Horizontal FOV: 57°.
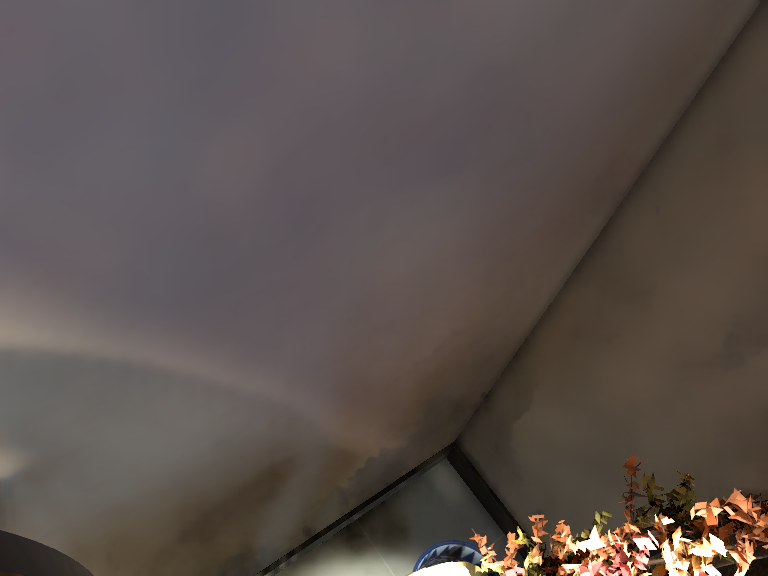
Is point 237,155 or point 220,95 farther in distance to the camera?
point 237,155

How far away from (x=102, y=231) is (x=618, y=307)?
2.978 feet

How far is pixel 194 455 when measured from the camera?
0.769 metres

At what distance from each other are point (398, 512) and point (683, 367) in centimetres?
84.7

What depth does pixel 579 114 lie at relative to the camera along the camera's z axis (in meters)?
0.715

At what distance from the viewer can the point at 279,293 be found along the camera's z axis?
0.609m

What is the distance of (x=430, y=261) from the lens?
76.6 centimetres

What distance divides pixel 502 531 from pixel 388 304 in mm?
1124

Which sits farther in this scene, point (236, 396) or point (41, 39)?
point (236, 396)

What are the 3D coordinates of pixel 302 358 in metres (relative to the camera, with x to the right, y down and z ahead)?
(-0.087, 0.075, 0.750)

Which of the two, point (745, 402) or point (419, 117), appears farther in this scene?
point (745, 402)

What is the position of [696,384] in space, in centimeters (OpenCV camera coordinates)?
(47.7, 14.7, 107.4)

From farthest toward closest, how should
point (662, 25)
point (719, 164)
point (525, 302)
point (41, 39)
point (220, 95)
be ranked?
point (525, 302)
point (719, 164)
point (662, 25)
point (220, 95)
point (41, 39)

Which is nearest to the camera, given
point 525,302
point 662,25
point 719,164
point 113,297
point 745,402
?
point 113,297

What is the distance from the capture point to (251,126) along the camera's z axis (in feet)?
1.402

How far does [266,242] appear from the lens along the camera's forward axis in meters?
0.535

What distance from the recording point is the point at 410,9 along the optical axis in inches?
17.17

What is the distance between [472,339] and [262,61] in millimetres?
786

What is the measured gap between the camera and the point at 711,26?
0.754 metres

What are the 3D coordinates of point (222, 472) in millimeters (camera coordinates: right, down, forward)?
(-199, 227, 867)

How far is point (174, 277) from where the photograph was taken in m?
0.496

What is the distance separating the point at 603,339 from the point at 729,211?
343 mm

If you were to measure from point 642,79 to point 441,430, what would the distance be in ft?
3.165
